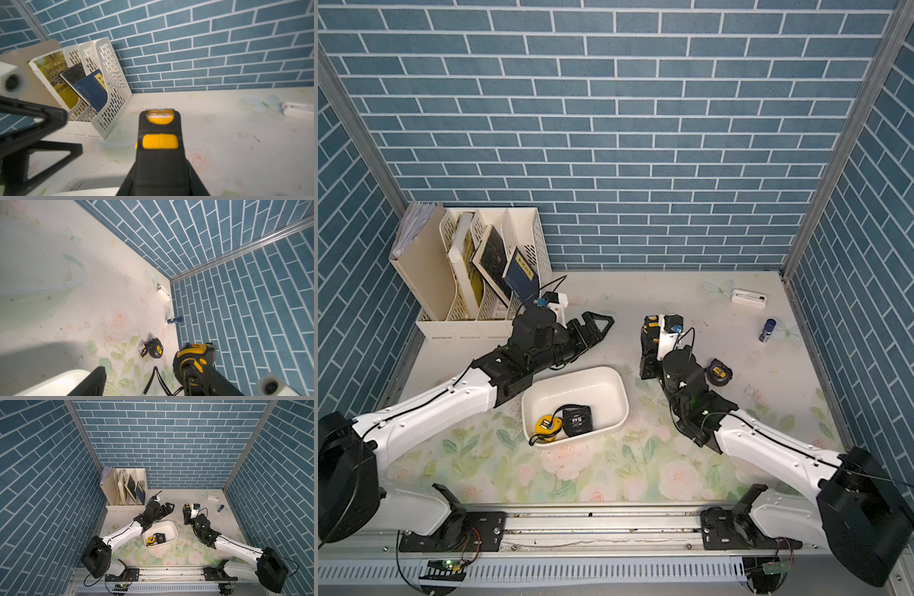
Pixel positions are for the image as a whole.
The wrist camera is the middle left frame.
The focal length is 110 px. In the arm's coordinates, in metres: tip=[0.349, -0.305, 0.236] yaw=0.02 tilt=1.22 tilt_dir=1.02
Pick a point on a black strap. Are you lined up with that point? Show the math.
Black strap: at (153, 376)
Where the gripper would land if lowered straight down: (57, 364)
Gap right in the image ~ 0.323 m
Gap up in the image ~ -0.048 m
Image right, in the arm's axes = (cos(yaw), sin(yaw)) = (cos(0.02), sin(0.02)) = (1.000, 0.020)
Image up, in the arm's axes = (-sin(yaw), cos(yaw)) = (-0.020, 1.000)
Move = gap right * image right + gap up * image up = 0.323 * (1.000, 0.020) + (-0.048) * (-0.020, 1.000) = (0.324, -0.042) m
Target = tip + move = (0.349, -0.305) + (0.324, -0.042) = (0.673, -0.347) m
Length of the move = sqrt(0.324**2 + (-0.042)**2) = 0.327 m
Lined up (within 0.02 m)? 0.327 >= 0.02, so no
